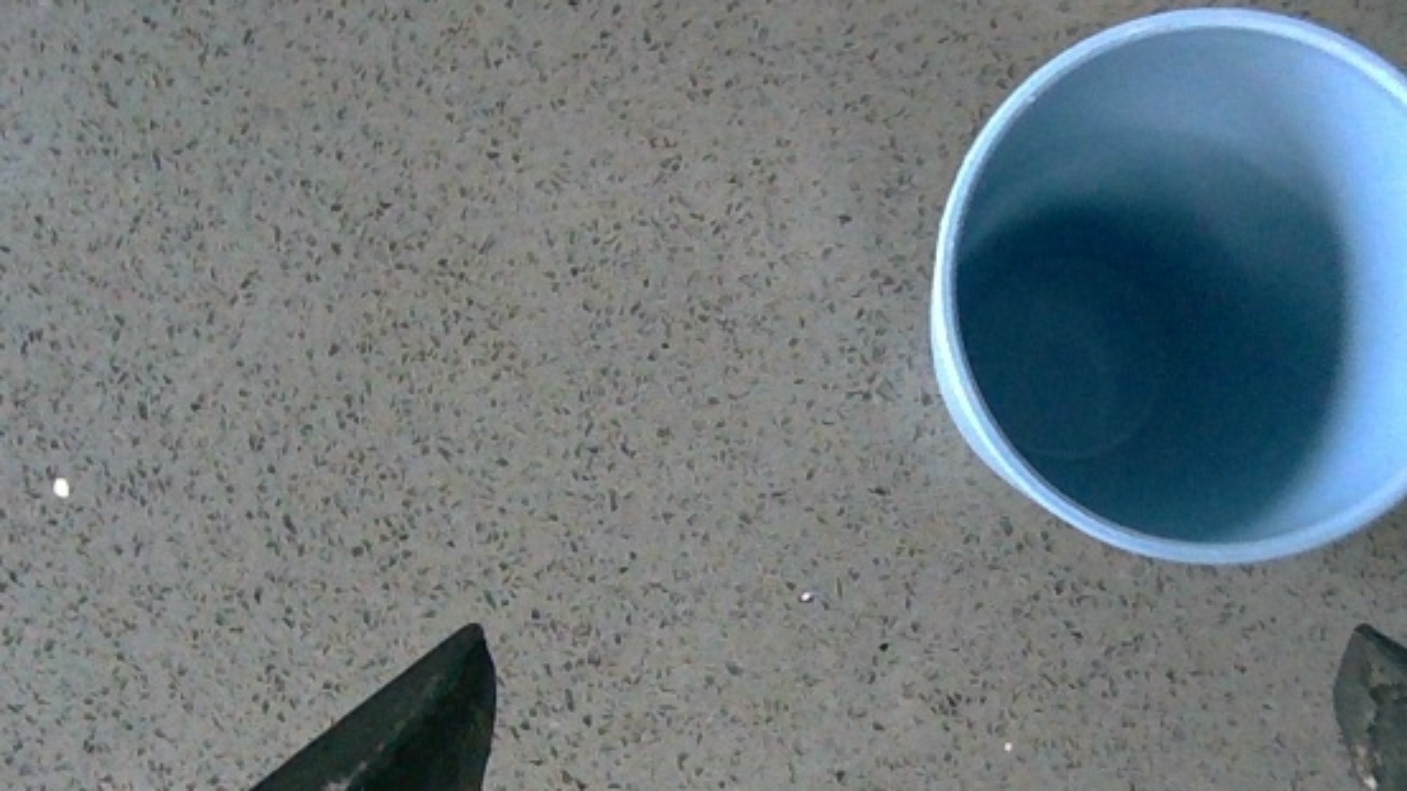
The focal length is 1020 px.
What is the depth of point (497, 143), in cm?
25.2
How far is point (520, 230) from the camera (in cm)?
25.1
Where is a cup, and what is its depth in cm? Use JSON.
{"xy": [1217, 270], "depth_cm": 21.1}
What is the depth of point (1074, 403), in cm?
24.4
